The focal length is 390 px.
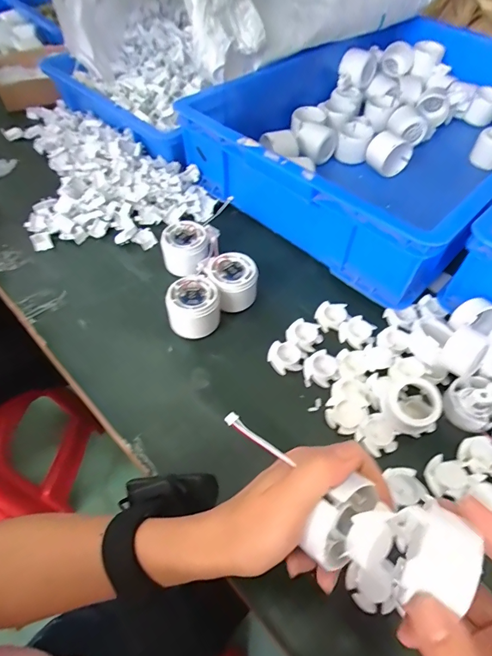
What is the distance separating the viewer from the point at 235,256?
0.470m

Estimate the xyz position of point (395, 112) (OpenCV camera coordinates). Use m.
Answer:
(0.262, -0.377, 0.680)

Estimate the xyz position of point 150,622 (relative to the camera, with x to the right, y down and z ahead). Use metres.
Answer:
(-0.143, 0.440, 0.583)

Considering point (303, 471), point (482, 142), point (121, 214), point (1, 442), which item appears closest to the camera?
point (303, 471)

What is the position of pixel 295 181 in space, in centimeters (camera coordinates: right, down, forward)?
(6.0, -17.7, 47.1)

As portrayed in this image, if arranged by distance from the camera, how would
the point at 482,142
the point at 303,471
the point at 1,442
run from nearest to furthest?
the point at 303,471 < the point at 482,142 < the point at 1,442

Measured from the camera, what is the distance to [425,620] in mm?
180

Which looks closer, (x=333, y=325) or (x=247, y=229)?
(x=333, y=325)

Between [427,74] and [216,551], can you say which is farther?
[427,74]

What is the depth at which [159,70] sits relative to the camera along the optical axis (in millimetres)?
682

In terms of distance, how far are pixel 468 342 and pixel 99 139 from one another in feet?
1.955

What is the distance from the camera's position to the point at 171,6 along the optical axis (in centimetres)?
76.1

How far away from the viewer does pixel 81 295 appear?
1.622ft

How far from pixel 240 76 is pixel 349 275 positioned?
37.0 centimetres

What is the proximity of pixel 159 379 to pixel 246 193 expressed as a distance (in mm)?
308

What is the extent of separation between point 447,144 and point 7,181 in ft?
2.557

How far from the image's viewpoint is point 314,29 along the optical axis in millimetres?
635

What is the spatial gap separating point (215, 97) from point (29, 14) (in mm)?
770

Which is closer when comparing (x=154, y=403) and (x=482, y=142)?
(x=154, y=403)

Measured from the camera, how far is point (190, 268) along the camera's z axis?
50.3cm

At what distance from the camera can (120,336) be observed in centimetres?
46.3

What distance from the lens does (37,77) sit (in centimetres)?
78.0

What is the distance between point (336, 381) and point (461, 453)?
0.447 ft
